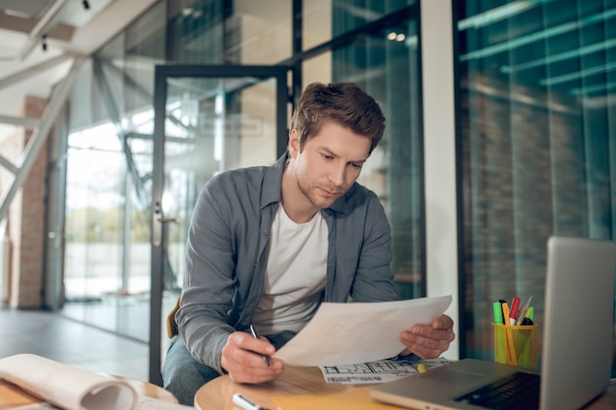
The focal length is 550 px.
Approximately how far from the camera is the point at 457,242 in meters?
2.44

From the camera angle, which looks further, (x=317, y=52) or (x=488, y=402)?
(x=317, y=52)

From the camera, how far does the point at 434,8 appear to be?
8.44ft

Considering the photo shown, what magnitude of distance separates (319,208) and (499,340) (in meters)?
0.61

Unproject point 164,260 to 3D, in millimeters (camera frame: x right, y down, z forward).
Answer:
(-1077, 414, 4129)

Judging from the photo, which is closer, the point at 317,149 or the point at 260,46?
the point at 317,149

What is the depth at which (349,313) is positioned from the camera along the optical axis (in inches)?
33.0

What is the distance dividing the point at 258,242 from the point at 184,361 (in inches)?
13.4

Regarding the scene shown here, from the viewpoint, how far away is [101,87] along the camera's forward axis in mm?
6035

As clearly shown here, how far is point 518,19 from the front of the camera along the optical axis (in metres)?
2.31

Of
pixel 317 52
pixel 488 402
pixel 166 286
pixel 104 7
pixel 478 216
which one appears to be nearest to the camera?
pixel 488 402

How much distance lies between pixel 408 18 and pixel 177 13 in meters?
2.56

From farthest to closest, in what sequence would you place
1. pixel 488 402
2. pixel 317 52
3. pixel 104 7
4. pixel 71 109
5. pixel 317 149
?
pixel 71 109 > pixel 104 7 > pixel 317 52 > pixel 317 149 > pixel 488 402

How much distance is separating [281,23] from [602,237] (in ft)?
8.15

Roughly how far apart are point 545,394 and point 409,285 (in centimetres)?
207

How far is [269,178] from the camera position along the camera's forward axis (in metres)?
1.48

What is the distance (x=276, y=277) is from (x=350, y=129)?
462 millimetres

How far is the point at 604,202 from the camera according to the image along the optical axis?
6.49 ft

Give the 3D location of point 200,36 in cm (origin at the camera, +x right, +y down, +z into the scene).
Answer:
(-85, -133, 436)

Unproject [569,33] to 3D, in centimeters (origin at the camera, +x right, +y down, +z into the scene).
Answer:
(101, -66, 212)

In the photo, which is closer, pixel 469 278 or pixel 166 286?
pixel 469 278

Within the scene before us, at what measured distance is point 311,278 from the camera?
149 cm

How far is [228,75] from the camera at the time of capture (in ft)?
11.3
